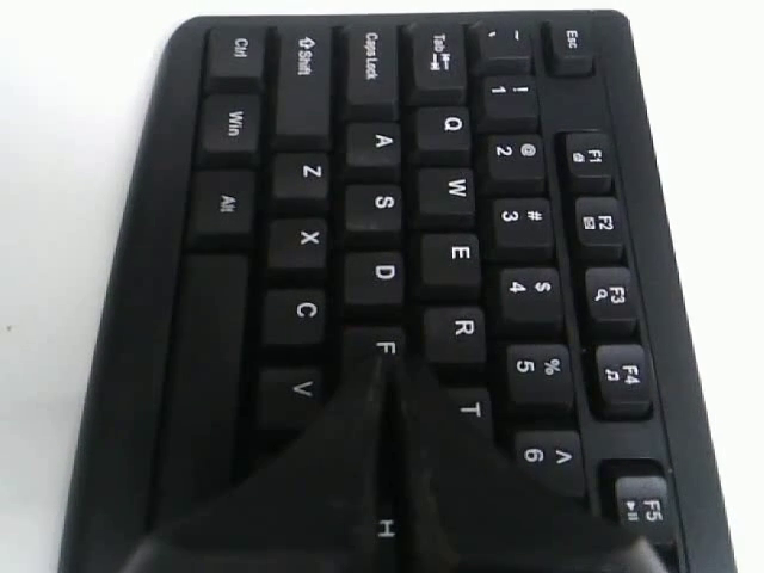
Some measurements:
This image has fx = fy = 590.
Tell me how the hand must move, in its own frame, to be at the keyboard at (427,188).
0.011 m right, 0.038 m up, 0.049 m forward
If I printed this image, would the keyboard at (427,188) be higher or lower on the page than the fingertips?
higher
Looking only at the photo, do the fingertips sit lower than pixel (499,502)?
no
